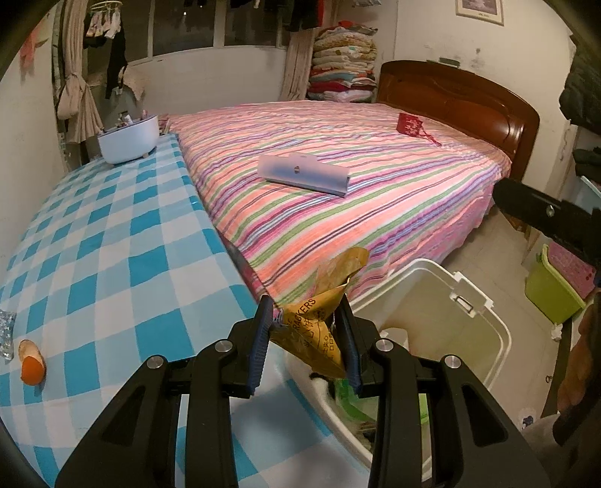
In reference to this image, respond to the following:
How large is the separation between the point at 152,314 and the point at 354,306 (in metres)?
0.20

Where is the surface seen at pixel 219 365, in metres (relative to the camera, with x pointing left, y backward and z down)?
(0.027, -0.066, 0.040)

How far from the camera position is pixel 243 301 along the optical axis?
213 millimetres

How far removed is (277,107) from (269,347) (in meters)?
1.24

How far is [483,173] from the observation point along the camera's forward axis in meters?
0.70

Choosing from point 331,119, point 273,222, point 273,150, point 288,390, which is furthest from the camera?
point 331,119

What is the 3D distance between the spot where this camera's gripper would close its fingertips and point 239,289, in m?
0.11

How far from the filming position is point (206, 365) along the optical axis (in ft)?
0.21

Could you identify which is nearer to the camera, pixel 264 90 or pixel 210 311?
pixel 210 311

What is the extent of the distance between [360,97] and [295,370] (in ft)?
8.90

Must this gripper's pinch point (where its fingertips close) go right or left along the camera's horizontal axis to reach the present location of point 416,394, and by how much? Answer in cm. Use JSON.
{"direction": "right", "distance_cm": 3.3}

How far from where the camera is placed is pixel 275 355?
174 millimetres

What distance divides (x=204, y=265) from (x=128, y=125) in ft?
1.84

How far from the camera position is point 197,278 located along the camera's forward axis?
230 mm

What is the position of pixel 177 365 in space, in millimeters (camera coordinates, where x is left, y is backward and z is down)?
(46, -68, 44)

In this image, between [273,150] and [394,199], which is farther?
[273,150]

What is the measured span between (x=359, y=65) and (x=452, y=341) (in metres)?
2.73

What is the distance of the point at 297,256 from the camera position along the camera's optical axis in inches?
11.04

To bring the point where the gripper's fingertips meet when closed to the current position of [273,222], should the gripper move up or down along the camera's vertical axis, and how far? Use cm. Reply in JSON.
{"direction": "up", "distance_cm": 6.8}

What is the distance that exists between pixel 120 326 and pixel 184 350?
86 mm

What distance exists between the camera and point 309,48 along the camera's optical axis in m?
1.97

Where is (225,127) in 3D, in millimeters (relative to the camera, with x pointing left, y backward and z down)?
(287, -753, -449)

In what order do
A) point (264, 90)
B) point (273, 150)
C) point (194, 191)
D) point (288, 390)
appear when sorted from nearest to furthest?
point (288, 390) < point (194, 191) < point (273, 150) < point (264, 90)

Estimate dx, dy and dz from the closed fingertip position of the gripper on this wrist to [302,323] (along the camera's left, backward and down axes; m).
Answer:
(-0.001, 0.048, -0.006)

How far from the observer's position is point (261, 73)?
2.18m

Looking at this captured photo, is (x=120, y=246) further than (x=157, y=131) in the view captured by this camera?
No

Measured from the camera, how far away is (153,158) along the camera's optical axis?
53.5 cm
